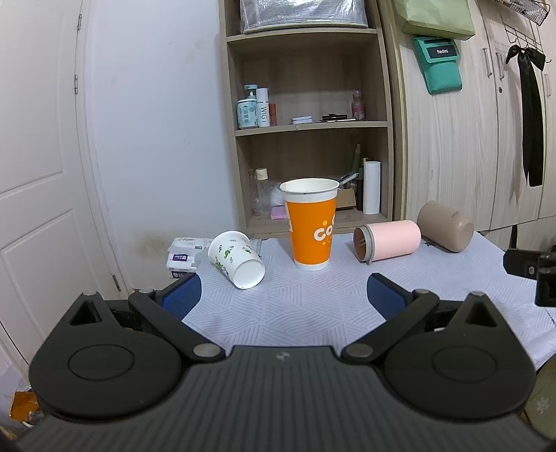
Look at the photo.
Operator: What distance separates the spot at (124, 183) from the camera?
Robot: 1.158m
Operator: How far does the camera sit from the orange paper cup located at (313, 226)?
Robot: 0.381m
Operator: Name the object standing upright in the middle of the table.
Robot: It is an orange paper cup with a white rim.
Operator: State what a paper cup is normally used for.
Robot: Holding drinks
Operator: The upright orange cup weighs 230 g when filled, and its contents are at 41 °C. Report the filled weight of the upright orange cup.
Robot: 230 g
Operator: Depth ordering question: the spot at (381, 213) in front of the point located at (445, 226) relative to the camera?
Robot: no
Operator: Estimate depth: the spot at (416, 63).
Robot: 0.579m
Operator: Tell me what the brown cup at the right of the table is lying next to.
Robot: The brown cup is lying next to a pink cup.
